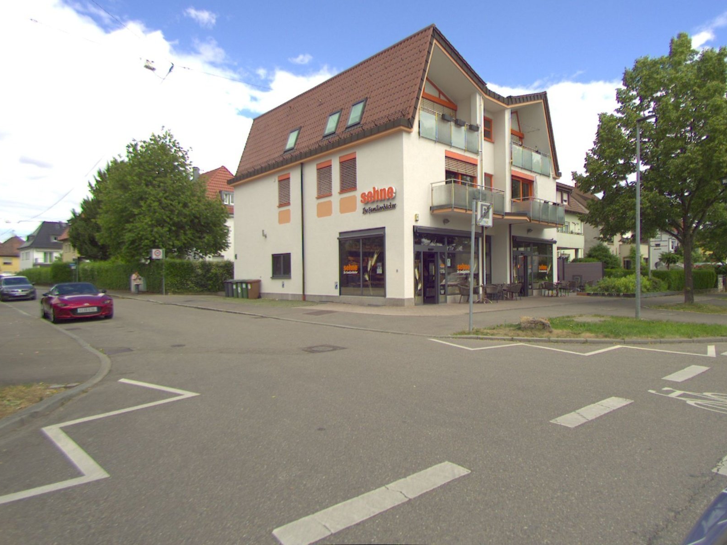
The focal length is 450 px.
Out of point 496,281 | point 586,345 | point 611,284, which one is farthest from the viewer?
point 611,284

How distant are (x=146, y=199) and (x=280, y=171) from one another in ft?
38.6

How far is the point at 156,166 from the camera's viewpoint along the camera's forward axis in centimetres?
3206

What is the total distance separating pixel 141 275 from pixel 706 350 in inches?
1275

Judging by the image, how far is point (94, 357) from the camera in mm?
8221

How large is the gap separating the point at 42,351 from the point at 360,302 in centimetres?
1219

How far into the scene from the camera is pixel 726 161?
15.4 metres

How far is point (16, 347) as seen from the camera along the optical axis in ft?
29.1

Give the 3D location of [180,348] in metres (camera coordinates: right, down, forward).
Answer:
(-3.62, 1.45, 9.04)

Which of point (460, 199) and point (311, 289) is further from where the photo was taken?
point (311, 289)

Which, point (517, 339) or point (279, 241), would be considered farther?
point (279, 241)

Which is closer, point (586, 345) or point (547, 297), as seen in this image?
point (586, 345)

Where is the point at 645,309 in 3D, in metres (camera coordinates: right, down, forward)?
(10.18, 1.28, 16.03)

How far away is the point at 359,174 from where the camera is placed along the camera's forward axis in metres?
19.3

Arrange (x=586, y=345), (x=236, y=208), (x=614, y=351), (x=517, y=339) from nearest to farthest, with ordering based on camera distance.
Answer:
(x=614, y=351) → (x=586, y=345) → (x=517, y=339) → (x=236, y=208)

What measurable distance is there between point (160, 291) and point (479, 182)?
71.8 feet

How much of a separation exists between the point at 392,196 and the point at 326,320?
6157 millimetres

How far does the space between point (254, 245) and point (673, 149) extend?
819 inches

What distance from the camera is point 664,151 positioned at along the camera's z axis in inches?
666

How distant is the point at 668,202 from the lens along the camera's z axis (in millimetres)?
16652

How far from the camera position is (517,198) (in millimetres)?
23391

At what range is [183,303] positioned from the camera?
887 inches

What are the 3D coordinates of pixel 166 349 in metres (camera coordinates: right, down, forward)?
(-3.88, 1.47, 9.02)
